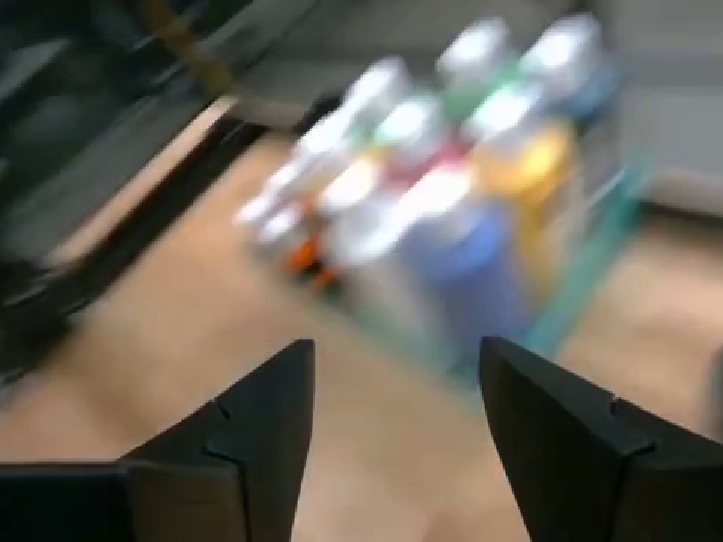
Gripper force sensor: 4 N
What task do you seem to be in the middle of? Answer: Possibly reaching toward a group of containers
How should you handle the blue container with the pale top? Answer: Grip it gently around its sides and keep it upright, taking care not to knock its neighbours.
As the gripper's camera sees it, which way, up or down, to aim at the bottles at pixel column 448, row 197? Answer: up
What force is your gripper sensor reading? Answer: My gripper force sensor is reading 4 N.
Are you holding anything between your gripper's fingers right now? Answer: No, they look empty.
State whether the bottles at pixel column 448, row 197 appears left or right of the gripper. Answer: right
